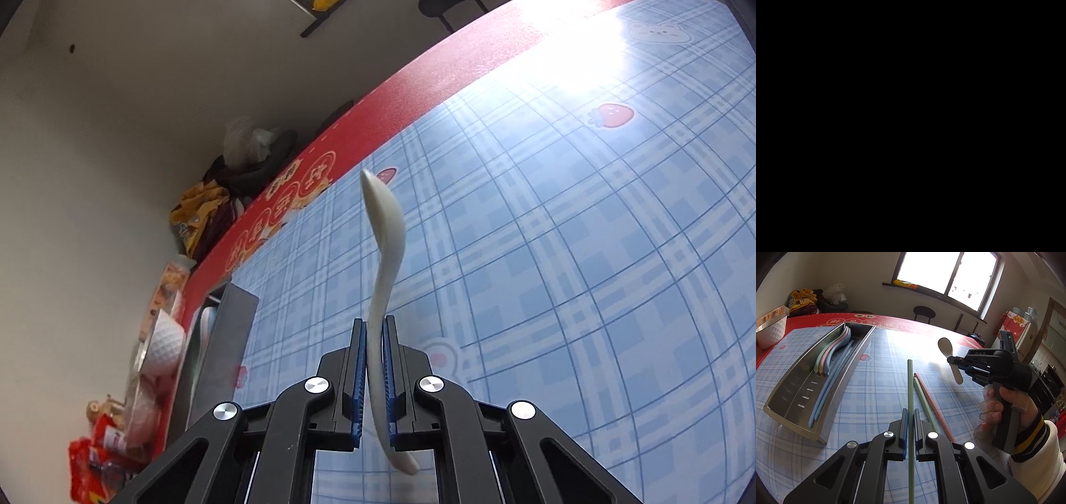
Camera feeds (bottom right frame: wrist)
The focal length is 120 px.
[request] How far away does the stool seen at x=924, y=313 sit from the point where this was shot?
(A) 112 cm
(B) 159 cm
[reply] A
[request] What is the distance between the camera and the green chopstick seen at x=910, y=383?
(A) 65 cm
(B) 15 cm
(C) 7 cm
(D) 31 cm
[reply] B
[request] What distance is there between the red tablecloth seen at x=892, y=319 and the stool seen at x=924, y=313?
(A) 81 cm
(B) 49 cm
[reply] A
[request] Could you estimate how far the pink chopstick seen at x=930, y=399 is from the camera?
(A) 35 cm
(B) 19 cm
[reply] B
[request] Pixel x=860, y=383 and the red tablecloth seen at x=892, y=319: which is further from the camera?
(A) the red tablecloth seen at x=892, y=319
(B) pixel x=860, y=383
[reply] A
